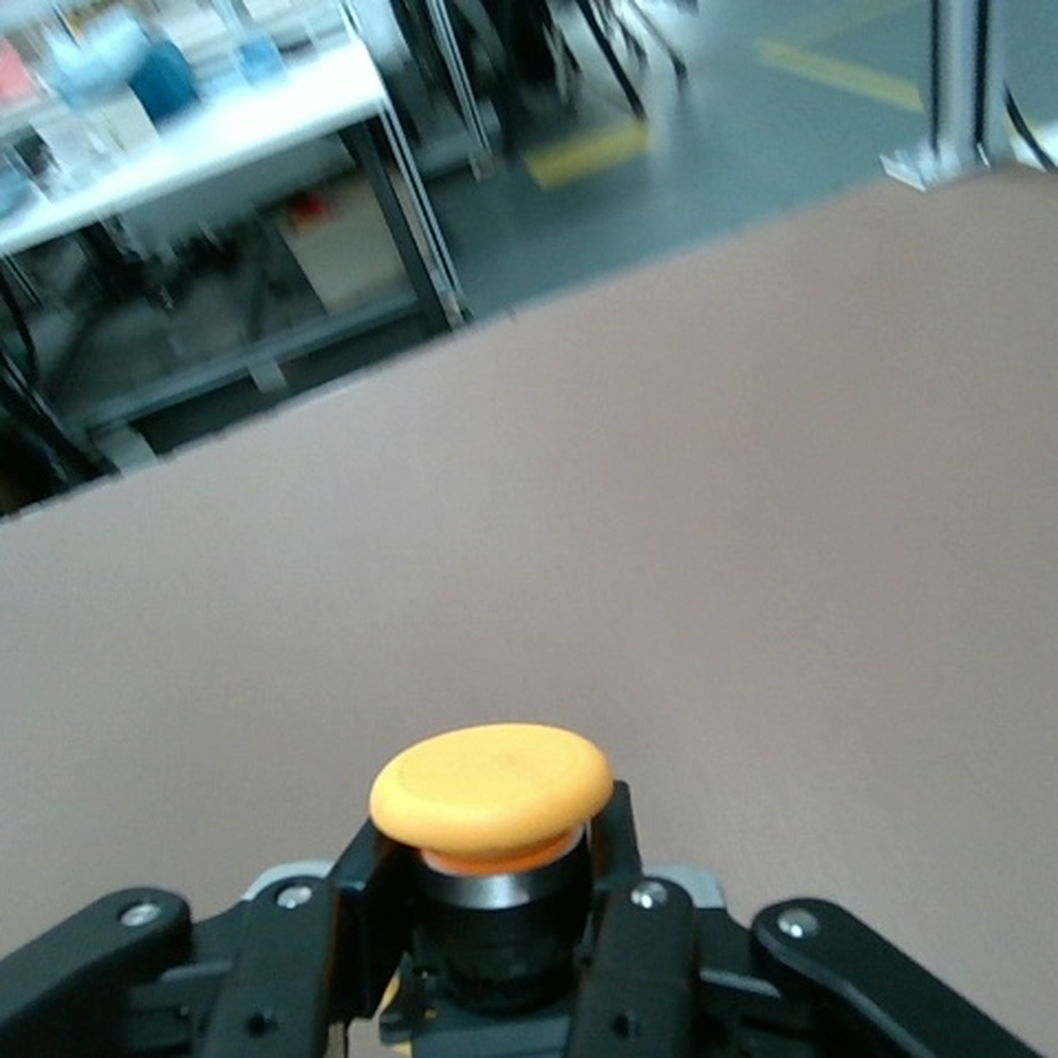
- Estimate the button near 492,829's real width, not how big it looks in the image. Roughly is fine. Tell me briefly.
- Maybe 38 millimetres.
